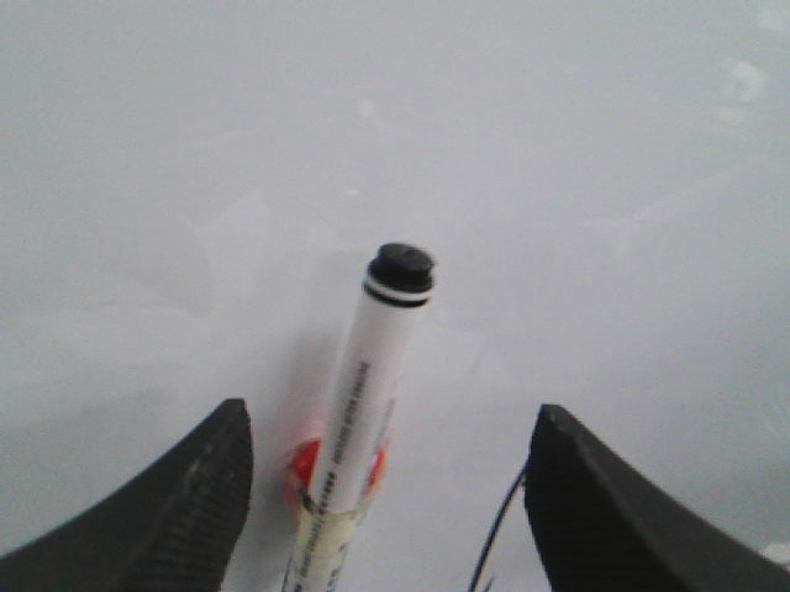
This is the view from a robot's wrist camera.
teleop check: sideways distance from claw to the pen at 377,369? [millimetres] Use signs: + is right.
-3
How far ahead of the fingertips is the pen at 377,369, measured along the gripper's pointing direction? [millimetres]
16
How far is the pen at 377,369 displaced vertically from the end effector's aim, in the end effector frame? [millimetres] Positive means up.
7
